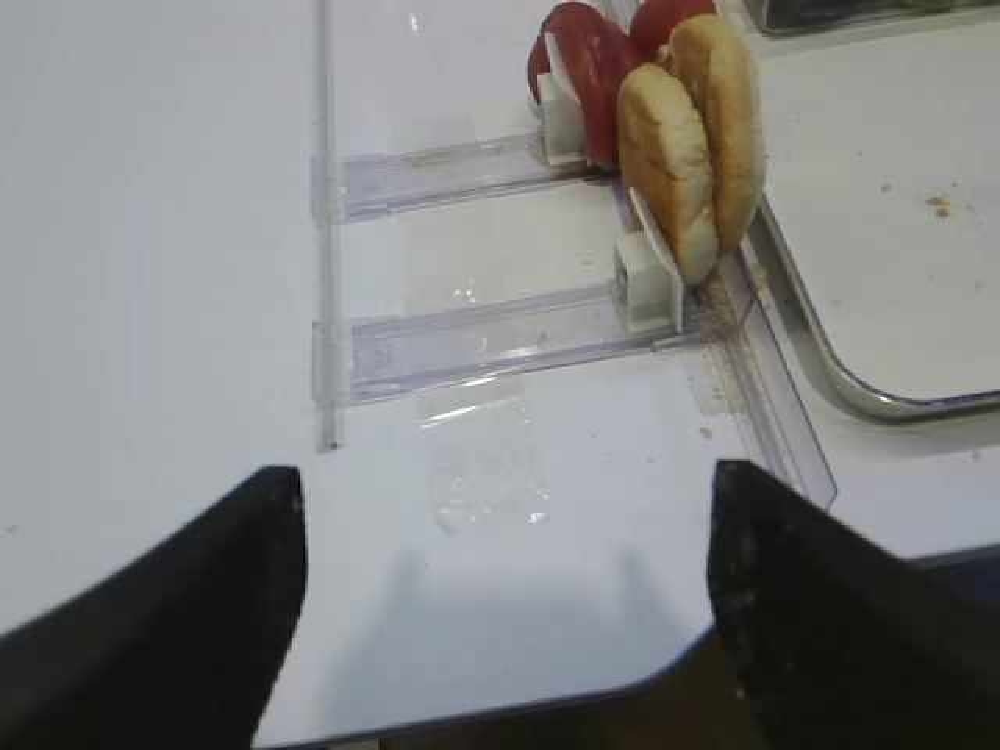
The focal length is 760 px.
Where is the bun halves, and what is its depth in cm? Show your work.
Pixel: (688, 141)
Edge pixels: (645, 64), (689, 283)
Size in the image = sqrt((689 - 645)^2 + (283 - 64)^2) = 223 px
Actual size: about 8.5 cm
Distance = focal length * actual size / size in the image = 760 * 8.5 / 223 = 29.0 cm
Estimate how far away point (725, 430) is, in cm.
29.5
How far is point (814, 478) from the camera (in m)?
0.282
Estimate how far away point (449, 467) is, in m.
0.296
